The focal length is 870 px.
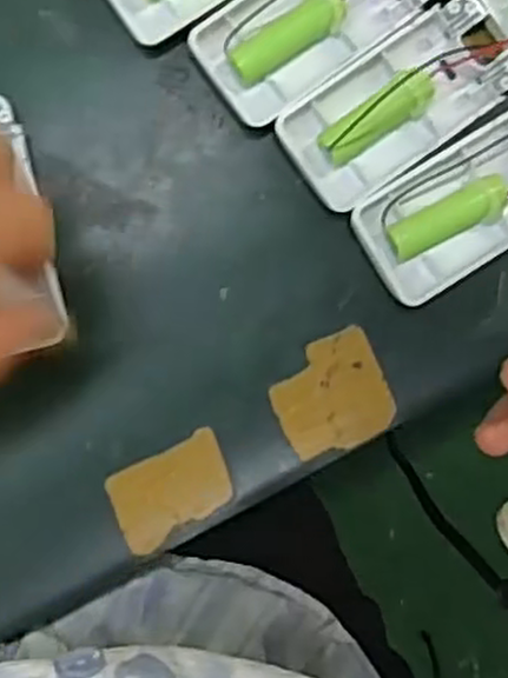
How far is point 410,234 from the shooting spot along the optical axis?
0.334 metres

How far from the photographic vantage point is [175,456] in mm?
340

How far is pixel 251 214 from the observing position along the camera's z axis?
13.29 inches

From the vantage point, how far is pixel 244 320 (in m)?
0.341

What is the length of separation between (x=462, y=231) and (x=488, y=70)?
6.4 centimetres

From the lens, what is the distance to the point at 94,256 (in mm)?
337

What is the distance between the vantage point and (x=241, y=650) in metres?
0.418

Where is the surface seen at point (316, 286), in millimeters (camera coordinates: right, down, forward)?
(25, -21, 342)

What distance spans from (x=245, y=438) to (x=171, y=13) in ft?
0.548

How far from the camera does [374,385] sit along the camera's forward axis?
34.4 centimetres

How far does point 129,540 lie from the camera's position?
0.339 metres

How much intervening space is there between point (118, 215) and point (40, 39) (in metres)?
0.074

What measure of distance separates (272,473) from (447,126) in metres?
0.151

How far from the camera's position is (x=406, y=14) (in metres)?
0.330

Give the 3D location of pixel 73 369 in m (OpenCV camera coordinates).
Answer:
(-0.070, 0.011, 0.341)

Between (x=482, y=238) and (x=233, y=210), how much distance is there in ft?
0.320

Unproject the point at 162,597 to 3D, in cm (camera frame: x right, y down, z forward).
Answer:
(-4.2, 11.9, 41.1)

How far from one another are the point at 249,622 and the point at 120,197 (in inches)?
8.38
